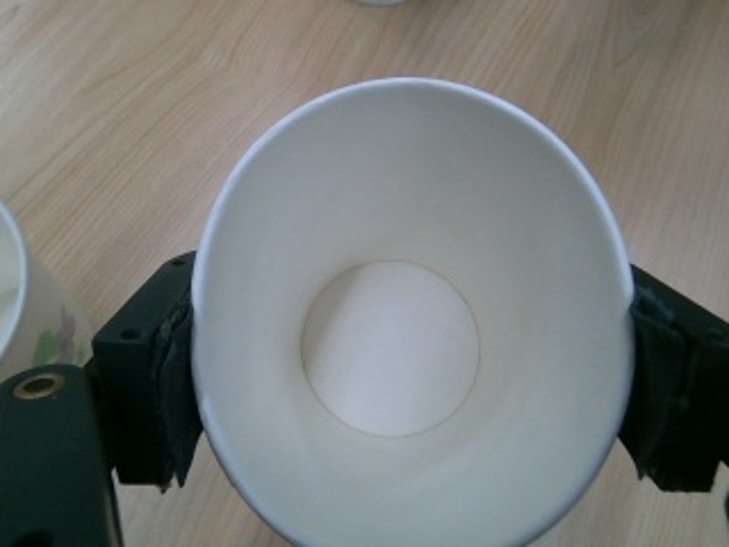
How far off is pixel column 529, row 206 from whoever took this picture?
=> 9.4 centimetres
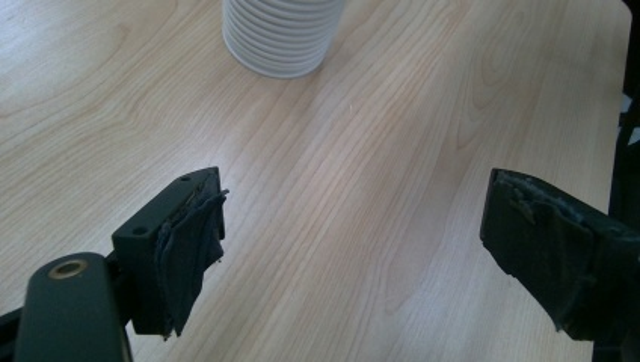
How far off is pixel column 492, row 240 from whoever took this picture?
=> 8.0 centimetres
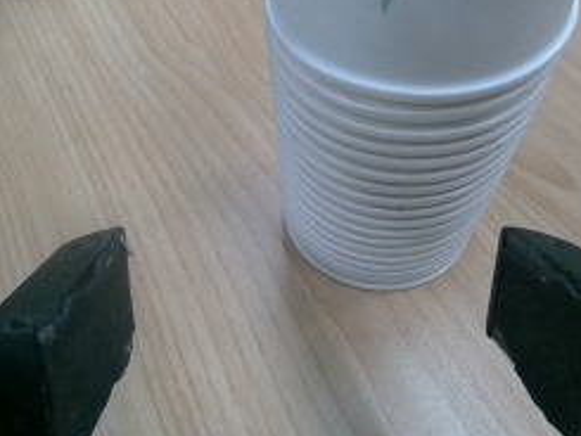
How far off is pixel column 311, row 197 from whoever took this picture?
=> 15.7 centimetres
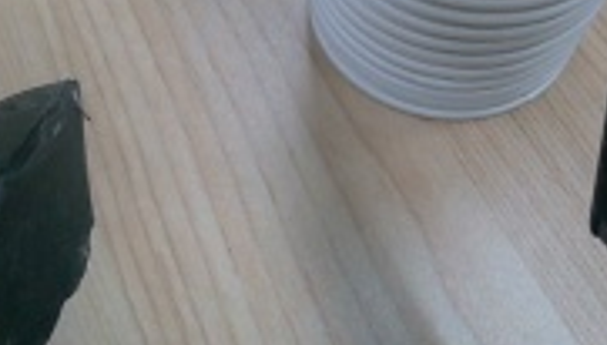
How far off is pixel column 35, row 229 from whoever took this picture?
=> 8.0 centimetres
